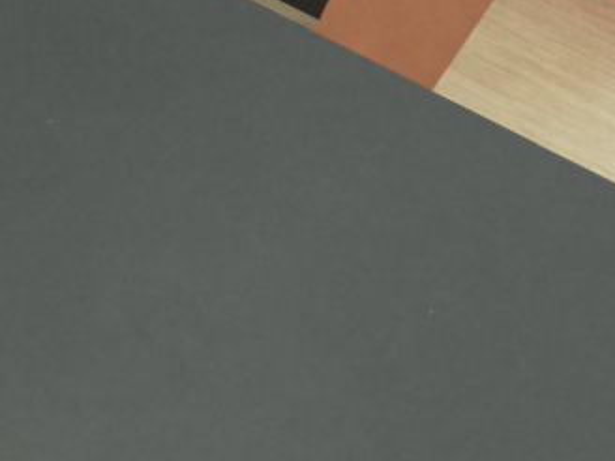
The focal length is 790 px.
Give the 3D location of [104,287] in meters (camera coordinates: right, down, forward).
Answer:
(-0.089, 0.025, 0.333)

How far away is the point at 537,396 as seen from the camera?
393 millimetres

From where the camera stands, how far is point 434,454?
13.68 inches

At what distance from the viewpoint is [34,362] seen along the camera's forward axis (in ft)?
0.979

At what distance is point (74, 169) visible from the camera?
14.50 inches

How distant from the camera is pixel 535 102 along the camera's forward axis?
2.271 meters

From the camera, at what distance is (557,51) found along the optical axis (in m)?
2.488

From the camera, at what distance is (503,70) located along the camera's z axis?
2313 millimetres

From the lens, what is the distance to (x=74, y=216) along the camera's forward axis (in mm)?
351

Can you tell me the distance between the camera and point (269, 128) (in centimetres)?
44.0
